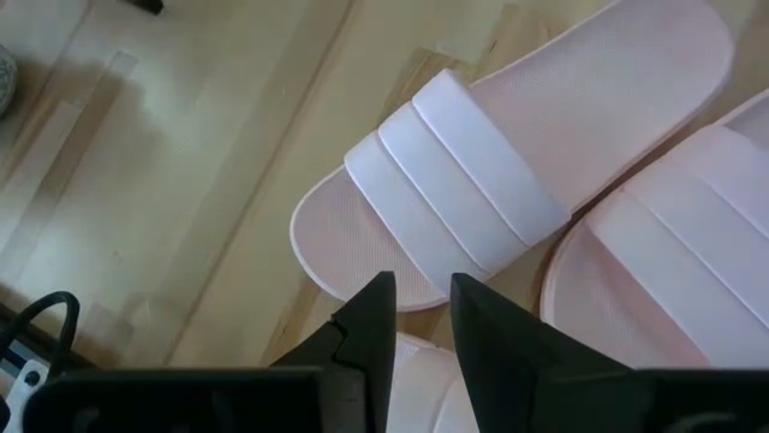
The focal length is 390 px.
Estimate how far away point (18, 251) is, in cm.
28.2
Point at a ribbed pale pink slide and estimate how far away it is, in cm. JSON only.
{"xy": [493, 155], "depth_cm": 17.5}
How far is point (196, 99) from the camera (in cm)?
27.8
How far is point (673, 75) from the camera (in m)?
0.215
